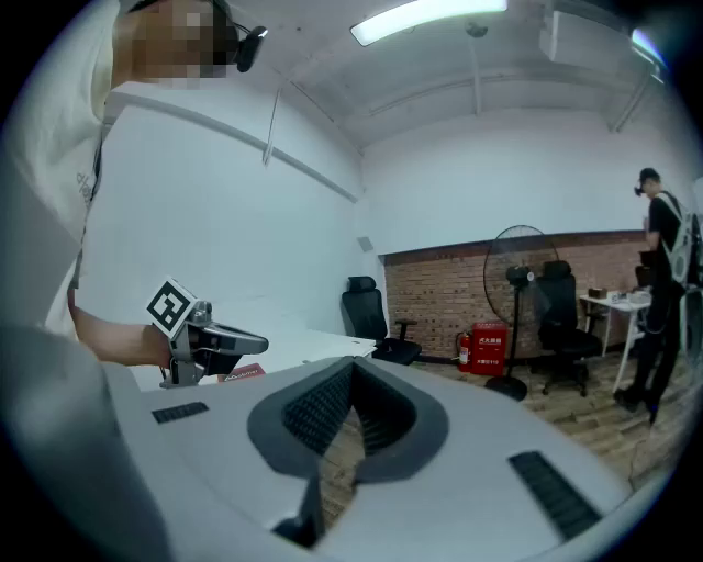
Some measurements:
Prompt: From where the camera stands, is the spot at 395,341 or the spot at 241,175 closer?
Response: the spot at 241,175

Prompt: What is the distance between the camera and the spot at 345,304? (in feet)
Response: ~5.1 feet

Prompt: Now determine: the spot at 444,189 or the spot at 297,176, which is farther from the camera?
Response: the spot at 444,189

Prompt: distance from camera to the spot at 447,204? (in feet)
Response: ~5.2 feet

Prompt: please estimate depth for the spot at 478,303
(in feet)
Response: ~5.1 feet

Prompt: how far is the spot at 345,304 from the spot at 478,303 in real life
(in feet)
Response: ~4.7 feet

